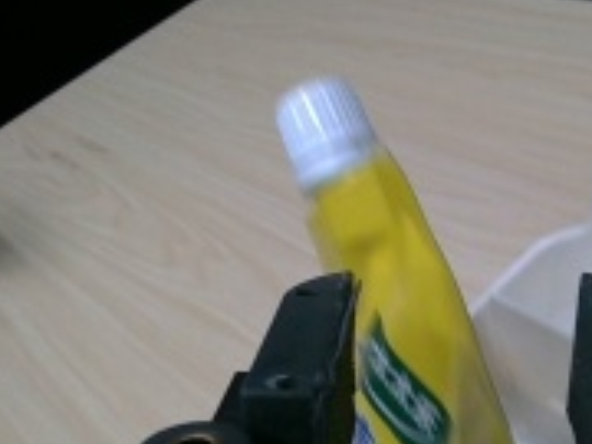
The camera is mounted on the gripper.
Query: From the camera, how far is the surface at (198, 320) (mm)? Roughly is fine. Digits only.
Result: 426
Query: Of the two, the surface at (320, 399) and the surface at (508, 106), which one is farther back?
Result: surface at (508, 106)
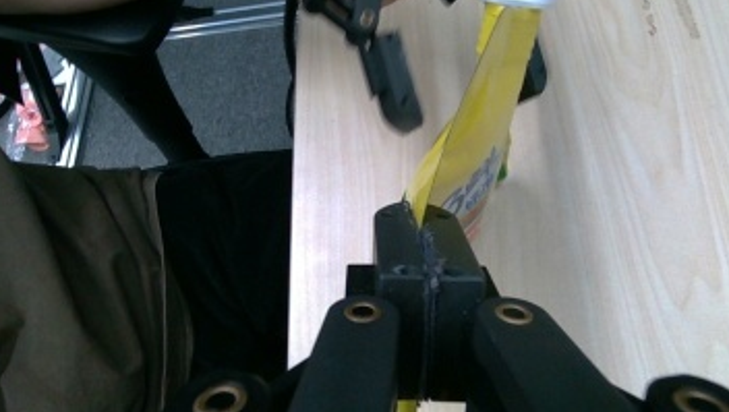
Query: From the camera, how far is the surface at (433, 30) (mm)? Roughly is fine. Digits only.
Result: 349
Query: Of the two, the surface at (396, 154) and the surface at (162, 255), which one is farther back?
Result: surface at (162, 255)
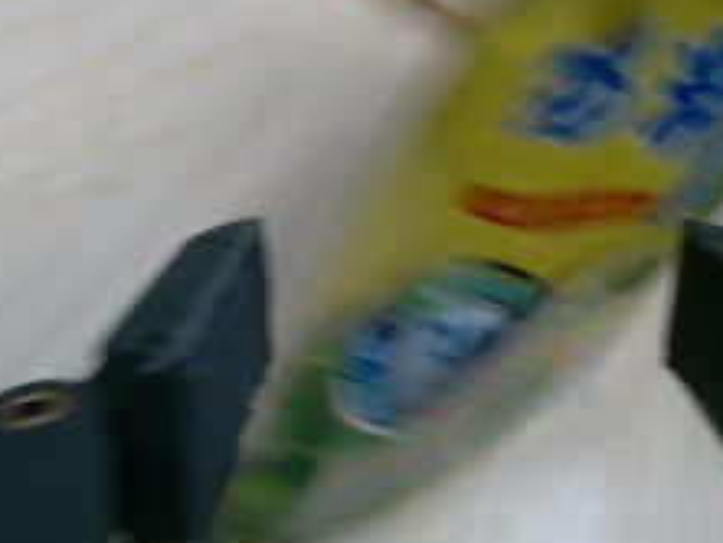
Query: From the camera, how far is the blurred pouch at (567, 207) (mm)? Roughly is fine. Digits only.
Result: 123
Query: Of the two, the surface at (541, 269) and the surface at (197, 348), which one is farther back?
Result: surface at (541, 269)
